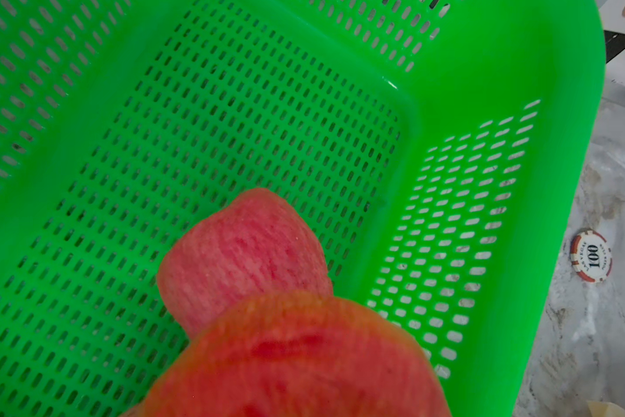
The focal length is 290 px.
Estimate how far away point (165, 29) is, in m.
0.19
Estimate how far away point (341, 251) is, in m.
0.20
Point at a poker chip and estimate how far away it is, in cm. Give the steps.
Location: (592, 256)
Edges: (590, 229), (590, 282)
Apparent size = 282 - 229 = 53 px
True size ≈ 4.2 cm
Depth = focal length · true size / apparent size = 290 · 4.2 / 53 = 23.0 cm
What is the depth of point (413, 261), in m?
0.17
